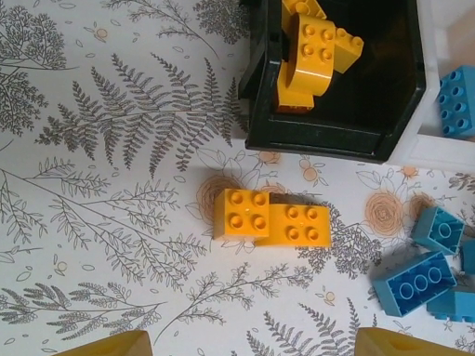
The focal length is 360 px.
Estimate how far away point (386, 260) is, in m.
0.314
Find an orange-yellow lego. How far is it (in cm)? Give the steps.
Position in the image: (242, 218)
Edges: (241, 190), (241, 239)
Size in pixels = 239 - 190 = 49 px
Physical size ≈ 3.3 cm
Depth = focal length · physical size / size in pixels = 360 · 3.3 / 49 = 24.2 cm
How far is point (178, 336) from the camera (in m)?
0.256
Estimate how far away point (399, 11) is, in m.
0.279
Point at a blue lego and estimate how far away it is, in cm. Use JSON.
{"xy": [424, 277], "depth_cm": 29.5}
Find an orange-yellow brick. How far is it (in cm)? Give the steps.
Position in the image: (296, 225)
Edges: (293, 204), (293, 245)
Size in pixels = 245 - 204 = 41 px
Physical size ≈ 3.1 cm
Depth = focal length · physical size / size in pixels = 360 · 3.1 / 41 = 27.2 cm
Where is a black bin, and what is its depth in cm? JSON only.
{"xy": [387, 72], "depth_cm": 28.9}
